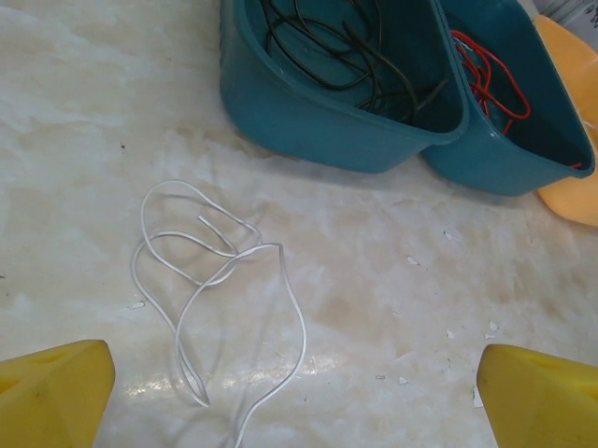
the orange bin seen at (572,198) left or right of hand: Right.
fingertip proximity the teal plastic tub seen at (297,119) or the dark teal plastic bin seen at (545,144): The teal plastic tub.
gripper advance needed to reach the orange bin seen at (572,198): 26.0 centimetres.
